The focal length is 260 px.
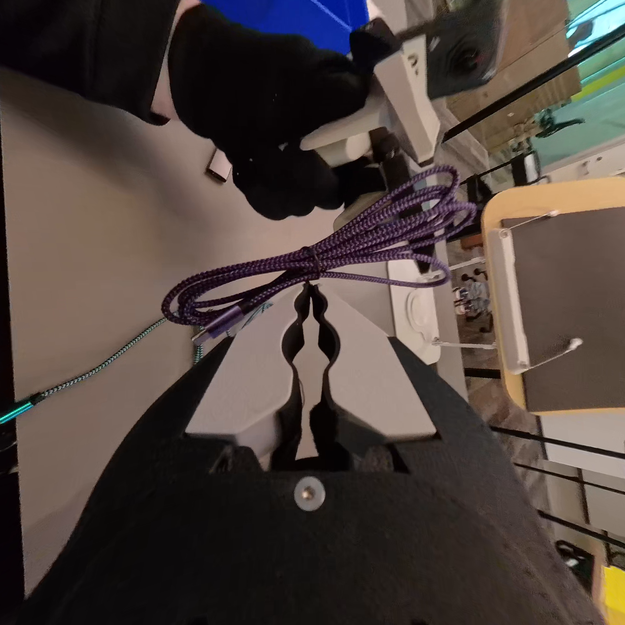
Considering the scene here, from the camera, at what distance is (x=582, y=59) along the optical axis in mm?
1198

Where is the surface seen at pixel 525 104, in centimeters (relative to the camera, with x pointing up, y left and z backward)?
(227.9, -232.9, -287.1)

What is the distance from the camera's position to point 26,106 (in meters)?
0.197

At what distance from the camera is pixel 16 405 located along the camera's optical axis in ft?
0.556

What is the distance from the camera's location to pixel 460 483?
5.5cm

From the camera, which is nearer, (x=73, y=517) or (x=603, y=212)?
(x=73, y=517)

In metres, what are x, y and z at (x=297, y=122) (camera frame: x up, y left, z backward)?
(0.118, 0.009, -0.163)

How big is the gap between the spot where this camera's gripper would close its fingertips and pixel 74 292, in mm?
192

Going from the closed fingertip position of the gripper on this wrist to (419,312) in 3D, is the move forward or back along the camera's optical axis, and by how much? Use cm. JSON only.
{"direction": "forward", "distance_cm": 37.8}

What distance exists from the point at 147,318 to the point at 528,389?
1.606ft

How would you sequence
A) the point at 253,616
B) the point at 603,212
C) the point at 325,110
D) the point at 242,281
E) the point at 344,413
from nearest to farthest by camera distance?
1. the point at 253,616
2. the point at 344,413
3. the point at 325,110
4. the point at 242,281
5. the point at 603,212

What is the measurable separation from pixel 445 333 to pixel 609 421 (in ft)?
14.052

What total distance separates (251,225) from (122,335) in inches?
6.99

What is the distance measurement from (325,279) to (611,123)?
5.271 m

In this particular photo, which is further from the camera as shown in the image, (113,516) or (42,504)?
(42,504)

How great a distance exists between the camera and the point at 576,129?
11.809ft

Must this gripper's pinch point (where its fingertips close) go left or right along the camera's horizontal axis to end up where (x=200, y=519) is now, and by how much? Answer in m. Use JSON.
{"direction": "left", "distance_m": 0.020}

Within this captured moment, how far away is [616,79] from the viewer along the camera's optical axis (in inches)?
130.82

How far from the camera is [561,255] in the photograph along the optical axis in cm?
38.6

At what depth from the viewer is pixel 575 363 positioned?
37.3cm

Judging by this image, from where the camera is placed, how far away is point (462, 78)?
18.9cm

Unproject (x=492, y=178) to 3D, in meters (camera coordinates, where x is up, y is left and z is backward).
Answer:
(1.900, -2.555, -3.719)

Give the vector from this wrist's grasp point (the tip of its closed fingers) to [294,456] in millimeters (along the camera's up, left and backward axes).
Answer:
(-186, 22, -159)

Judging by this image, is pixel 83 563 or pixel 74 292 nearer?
pixel 83 563

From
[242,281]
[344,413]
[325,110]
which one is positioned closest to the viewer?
[344,413]

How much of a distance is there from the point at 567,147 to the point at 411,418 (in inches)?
213.18

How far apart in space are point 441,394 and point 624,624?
2.765 meters
